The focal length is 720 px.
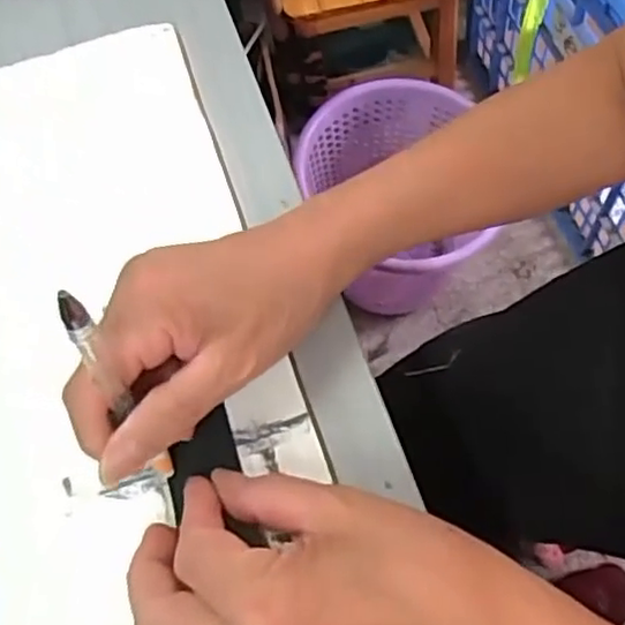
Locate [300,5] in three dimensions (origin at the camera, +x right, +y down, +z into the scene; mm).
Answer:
(-13, -358, 808)

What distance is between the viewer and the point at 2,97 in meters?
0.411

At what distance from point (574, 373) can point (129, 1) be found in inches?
15.06

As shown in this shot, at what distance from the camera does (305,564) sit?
26.5 cm

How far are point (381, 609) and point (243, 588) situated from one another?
46 mm

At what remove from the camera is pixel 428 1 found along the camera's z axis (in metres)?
0.833

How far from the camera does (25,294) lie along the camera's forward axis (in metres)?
0.373

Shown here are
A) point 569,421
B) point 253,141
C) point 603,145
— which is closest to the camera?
point 603,145

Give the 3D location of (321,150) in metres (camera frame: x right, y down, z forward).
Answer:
(0.015, -0.215, 0.937)

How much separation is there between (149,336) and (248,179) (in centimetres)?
13.3

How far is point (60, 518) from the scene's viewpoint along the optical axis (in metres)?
0.342

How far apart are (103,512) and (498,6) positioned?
0.945 meters

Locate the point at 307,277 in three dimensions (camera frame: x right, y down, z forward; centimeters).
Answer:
(0.0, -1.7, 31.6)

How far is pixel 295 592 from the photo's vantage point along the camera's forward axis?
0.259 meters

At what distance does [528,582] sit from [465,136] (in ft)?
0.644

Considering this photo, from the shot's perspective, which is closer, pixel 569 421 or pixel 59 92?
pixel 59 92

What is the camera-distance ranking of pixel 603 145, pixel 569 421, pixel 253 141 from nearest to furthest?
1. pixel 603 145
2. pixel 253 141
3. pixel 569 421

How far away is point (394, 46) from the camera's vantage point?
47.72 inches

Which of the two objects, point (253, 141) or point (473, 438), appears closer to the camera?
point (253, 141)

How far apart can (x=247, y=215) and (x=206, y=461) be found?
0.416 ft

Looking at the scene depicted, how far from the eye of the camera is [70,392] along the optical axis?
30.3 centimetres

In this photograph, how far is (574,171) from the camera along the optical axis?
0.362 meters
